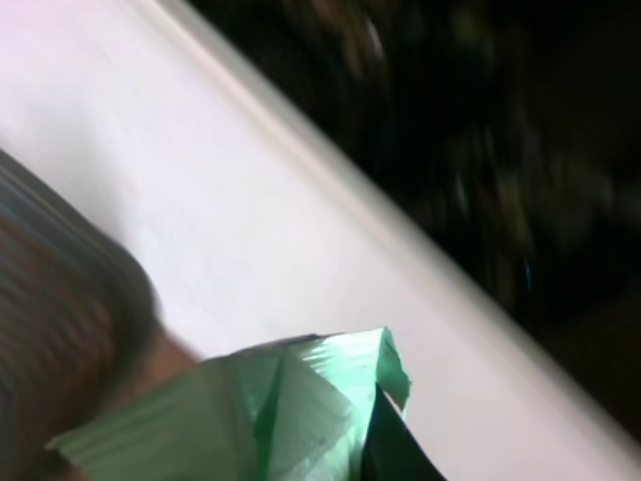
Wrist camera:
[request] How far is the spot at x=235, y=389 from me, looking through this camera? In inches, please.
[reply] 2.9 in
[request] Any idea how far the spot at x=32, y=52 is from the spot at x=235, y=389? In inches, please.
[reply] 22.7 in
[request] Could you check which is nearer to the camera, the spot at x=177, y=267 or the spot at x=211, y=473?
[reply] The spot at x=211, y=473
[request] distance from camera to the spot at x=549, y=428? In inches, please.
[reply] 25.8 in
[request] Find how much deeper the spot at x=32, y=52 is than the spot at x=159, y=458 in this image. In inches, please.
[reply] 17.1 in
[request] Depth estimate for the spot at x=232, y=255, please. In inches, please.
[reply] 23.0 in
